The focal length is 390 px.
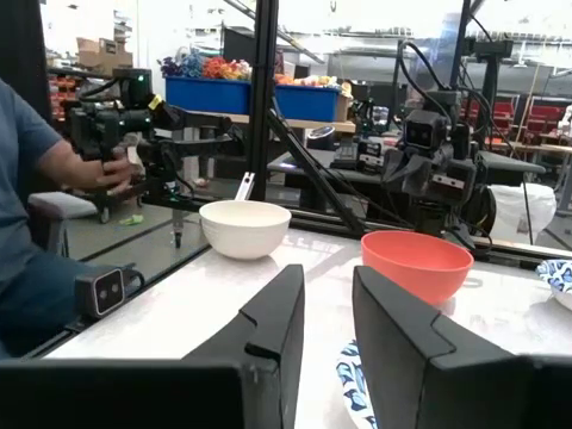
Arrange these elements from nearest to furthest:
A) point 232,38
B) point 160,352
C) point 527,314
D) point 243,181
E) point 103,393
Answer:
point 103,393
point 160,352
point 527,314
point 243,181
point 232,38

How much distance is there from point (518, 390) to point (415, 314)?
0.03 meters

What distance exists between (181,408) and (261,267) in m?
0.57

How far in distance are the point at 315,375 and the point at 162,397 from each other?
0.37m

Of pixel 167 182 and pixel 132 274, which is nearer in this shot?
pixel 132 274

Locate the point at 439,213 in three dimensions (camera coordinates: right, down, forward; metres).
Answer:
(0.292, -0.001, 0.733)

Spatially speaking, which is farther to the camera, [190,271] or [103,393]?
[190,271]

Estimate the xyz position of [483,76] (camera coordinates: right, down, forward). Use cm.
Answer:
(76.3, -53.3, 147.9)

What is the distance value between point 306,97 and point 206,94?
0.62 meters

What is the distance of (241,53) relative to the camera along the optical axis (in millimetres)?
3442

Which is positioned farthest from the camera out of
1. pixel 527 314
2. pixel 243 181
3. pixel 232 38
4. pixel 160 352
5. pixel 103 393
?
pixel 232 38

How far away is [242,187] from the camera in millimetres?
820

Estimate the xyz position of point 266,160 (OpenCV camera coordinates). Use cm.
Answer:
(-4.2, -11.6, 82.6)

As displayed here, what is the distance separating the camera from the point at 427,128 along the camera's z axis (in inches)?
22.06

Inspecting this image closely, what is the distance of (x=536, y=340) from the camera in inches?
18.21

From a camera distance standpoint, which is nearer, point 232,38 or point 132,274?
point 132,274

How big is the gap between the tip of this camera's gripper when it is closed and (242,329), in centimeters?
4.5

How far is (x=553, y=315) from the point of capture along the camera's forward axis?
21.02 inches

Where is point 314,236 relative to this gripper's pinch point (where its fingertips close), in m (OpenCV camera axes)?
(0.045, 0.025, 0.672)

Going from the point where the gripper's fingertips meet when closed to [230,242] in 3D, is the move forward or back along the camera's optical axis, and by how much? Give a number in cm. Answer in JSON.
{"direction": "forward", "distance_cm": 49.1}

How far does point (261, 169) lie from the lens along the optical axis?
827mm

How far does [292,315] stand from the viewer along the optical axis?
0.08 metres

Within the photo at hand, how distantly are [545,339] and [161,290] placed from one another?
1.602 feet

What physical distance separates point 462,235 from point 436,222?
82 mm

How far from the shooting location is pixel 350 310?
19.93 inches

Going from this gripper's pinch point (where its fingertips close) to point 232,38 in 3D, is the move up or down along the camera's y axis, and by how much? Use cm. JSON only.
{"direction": "up", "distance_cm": 155.6}

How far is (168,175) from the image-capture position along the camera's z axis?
0.90 meters
